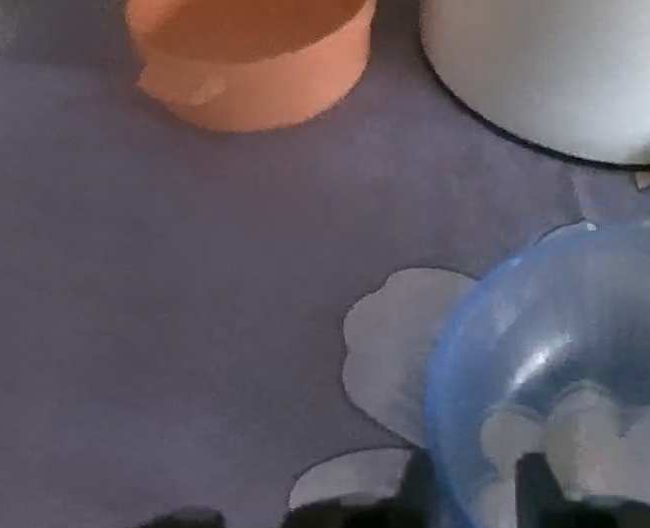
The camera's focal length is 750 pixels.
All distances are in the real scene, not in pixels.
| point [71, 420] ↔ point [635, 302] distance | 16.8 centimeters. |
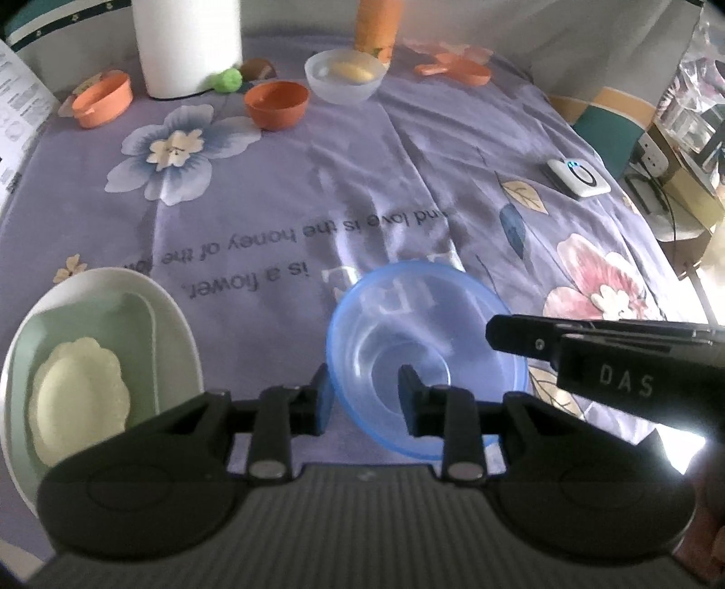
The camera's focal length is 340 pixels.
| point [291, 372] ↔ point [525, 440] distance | 15.0 centimeters. |
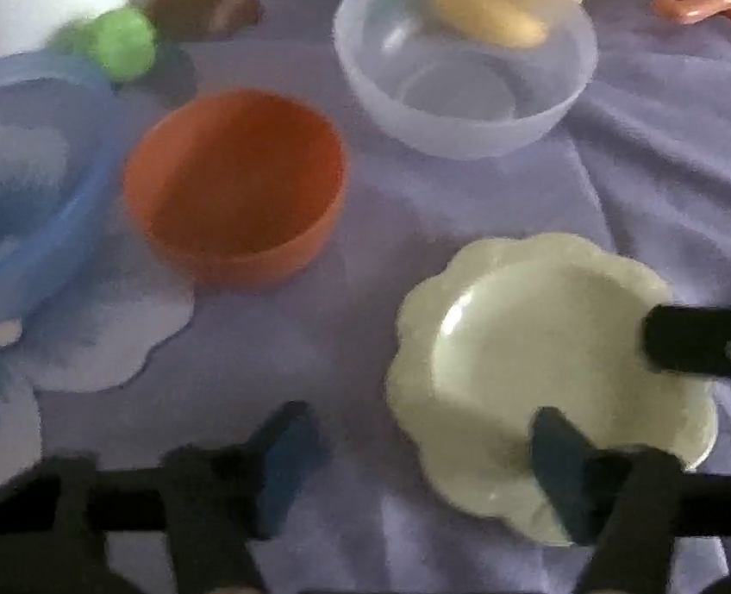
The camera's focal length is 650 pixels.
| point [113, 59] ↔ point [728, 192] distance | 25.4 centimeters. |
